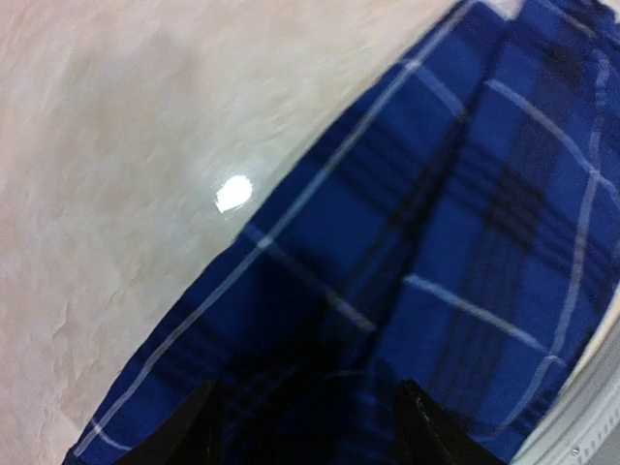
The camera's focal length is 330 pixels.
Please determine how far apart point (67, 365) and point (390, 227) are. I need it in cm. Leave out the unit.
19.9
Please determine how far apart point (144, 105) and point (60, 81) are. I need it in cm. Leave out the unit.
6.8
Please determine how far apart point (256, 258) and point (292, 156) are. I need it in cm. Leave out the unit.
5.8
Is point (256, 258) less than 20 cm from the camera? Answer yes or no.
yes
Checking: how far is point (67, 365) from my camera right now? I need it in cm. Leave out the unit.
14.8
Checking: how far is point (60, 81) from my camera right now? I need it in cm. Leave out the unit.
15.2
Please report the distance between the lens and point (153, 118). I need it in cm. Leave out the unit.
16.0
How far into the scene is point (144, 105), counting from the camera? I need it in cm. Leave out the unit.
16.0
